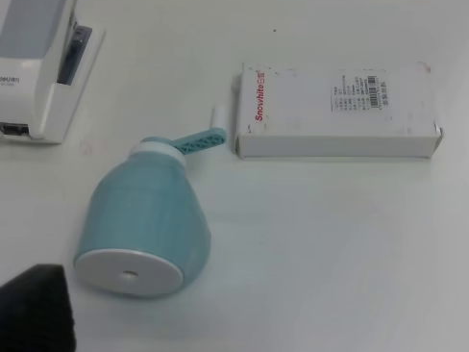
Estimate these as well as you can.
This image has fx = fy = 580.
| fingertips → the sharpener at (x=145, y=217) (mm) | 220 |
